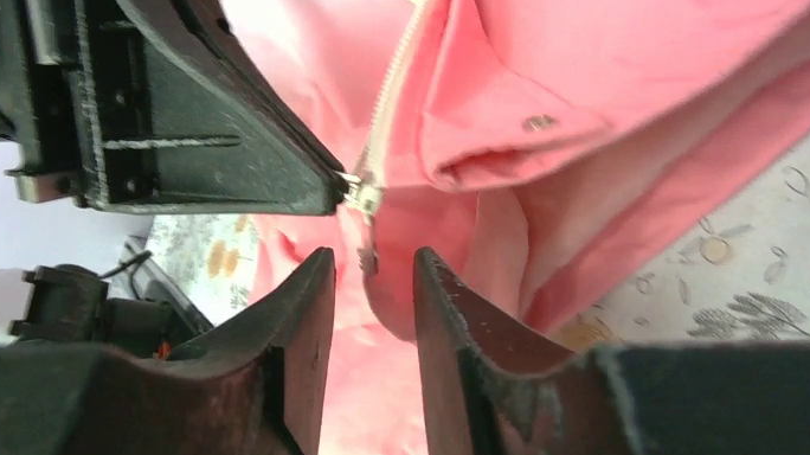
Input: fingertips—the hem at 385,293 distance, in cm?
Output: About 2 cm.
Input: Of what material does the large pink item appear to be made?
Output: Soft fabric
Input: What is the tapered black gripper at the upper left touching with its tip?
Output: It is touching a pale edge of the pink item.
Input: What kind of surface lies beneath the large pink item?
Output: A pale surface with a floral pattern
